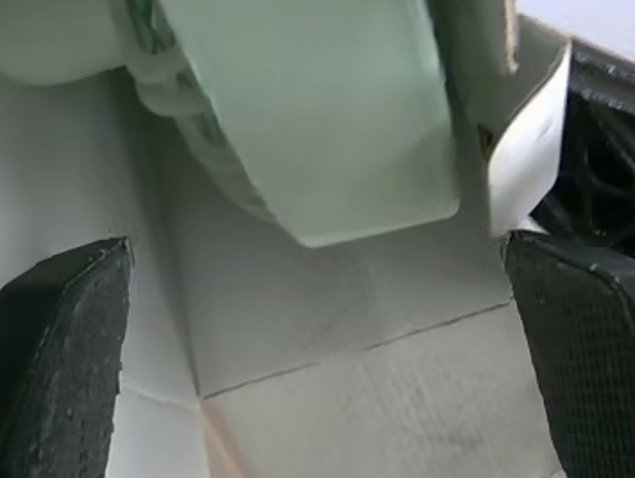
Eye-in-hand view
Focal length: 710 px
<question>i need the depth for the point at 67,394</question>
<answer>Estimated at 0.071 metres.</answer>
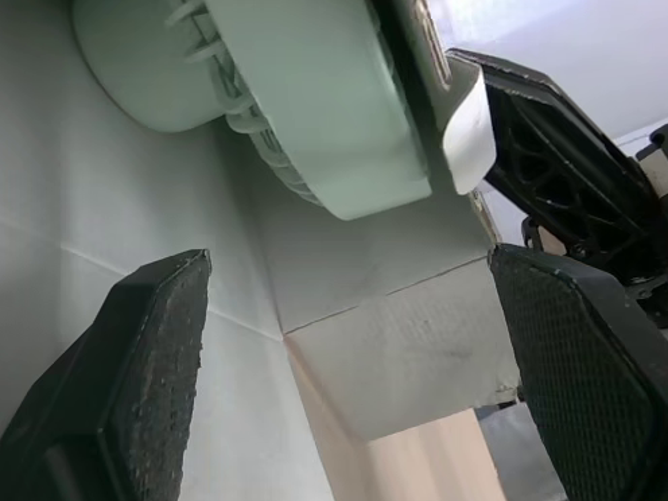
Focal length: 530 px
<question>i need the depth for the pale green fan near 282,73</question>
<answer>Estimated at 0.088 metres.</answer>
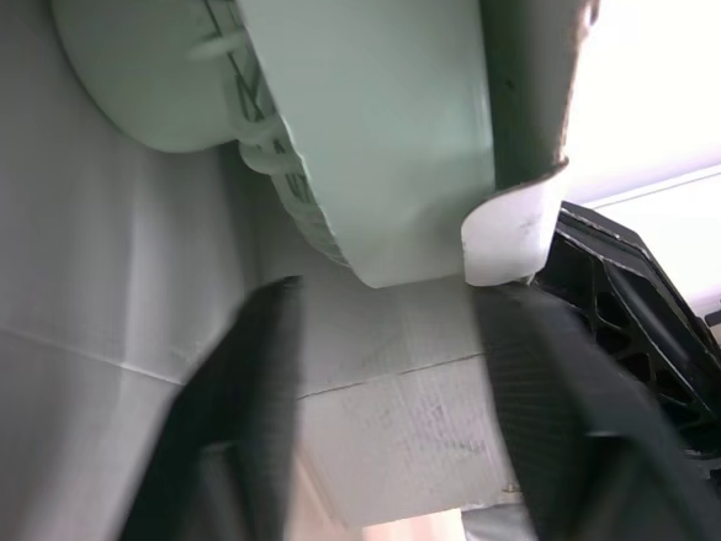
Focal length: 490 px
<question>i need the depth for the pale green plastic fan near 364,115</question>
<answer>Estimated at 0.065 metres.</answer>
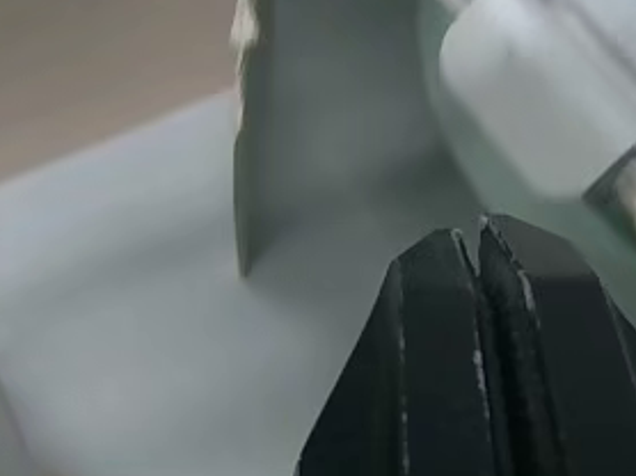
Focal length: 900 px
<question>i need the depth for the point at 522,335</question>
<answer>Estimated at 0.072 metres.</answer>
